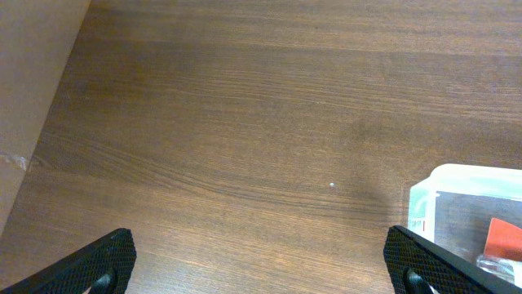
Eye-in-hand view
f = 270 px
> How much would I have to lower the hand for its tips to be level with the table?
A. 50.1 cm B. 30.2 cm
B
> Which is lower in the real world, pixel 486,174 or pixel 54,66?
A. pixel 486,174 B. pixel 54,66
B
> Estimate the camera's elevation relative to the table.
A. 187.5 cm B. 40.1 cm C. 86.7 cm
B
